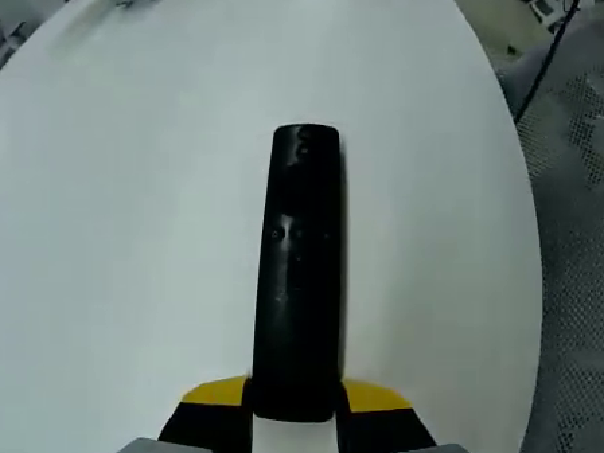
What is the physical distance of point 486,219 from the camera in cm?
14.7

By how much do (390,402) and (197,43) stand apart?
30.2 cm

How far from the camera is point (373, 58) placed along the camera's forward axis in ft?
0.652

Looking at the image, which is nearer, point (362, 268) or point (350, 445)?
point (350, 445)

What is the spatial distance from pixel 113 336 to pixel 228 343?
7.2 centimetres

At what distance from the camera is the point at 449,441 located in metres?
0.103

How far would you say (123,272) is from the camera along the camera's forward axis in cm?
14.2

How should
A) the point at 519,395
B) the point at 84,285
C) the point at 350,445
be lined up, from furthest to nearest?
the point at 84,285 → the point at 519,395 → the point at 350,445

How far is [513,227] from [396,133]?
0.098m

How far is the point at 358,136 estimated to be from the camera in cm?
16.9

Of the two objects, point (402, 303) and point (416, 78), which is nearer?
point (402, 303)

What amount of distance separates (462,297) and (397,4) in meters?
0.318

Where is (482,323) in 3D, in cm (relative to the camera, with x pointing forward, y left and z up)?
(12.6, -9.9, -5.2)

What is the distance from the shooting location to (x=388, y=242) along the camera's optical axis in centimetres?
14.4

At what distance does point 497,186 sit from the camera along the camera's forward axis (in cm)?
15.6

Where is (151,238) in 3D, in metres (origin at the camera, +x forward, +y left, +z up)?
(0.149, 0.087, -0.006)

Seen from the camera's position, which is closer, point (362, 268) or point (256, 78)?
point (362, 268)

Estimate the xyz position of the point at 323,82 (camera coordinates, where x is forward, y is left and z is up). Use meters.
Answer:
(0.187, -0.016, 0.104)

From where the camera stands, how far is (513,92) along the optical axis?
0.188 meters

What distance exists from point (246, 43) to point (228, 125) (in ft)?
0.336

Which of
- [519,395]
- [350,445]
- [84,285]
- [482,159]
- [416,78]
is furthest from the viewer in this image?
[416,78]

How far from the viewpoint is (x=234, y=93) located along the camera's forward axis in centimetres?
18.7

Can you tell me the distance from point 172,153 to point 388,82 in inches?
6.36
